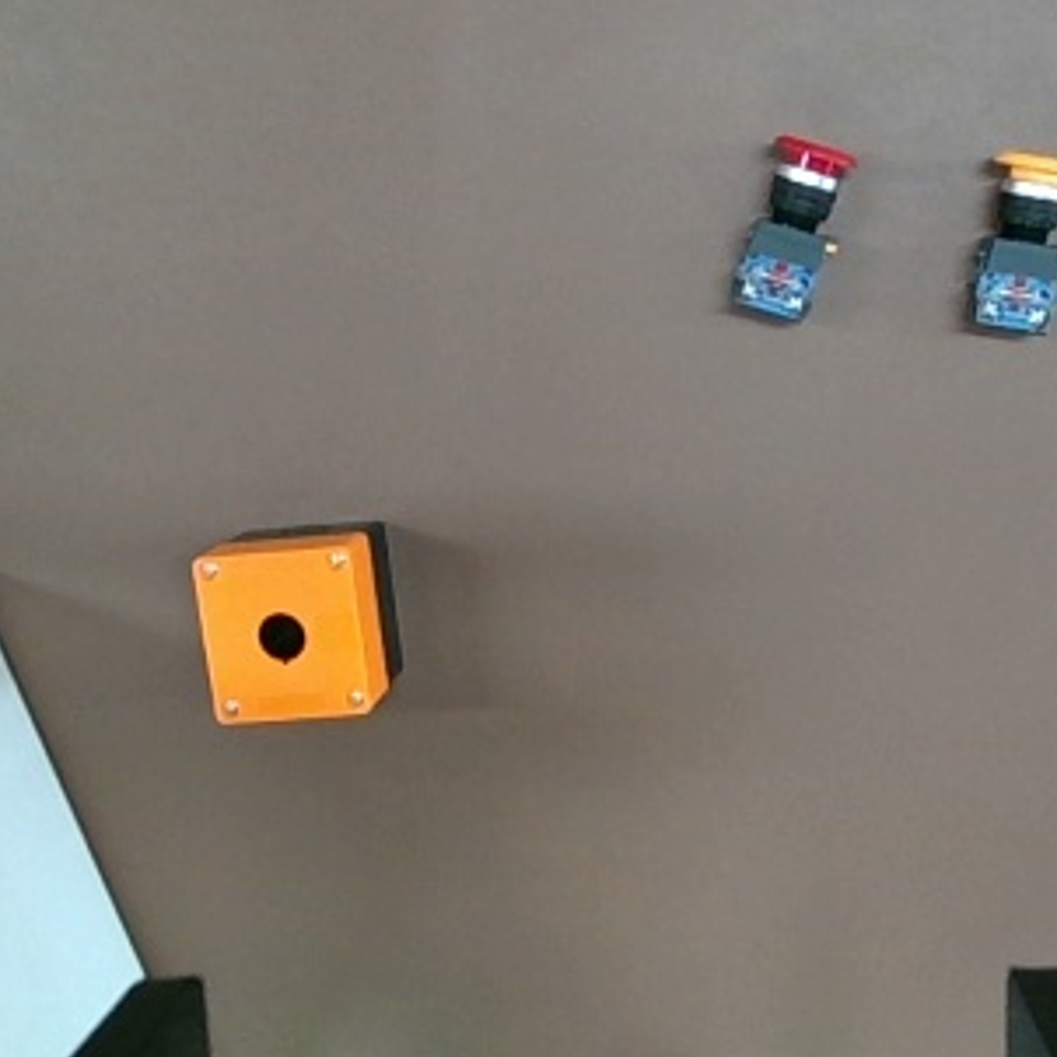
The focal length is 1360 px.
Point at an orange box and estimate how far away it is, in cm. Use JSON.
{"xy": [295, 603], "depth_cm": 59.9}
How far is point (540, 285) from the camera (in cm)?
63.2
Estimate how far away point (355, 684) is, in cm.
60.5
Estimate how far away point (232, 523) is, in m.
0.66
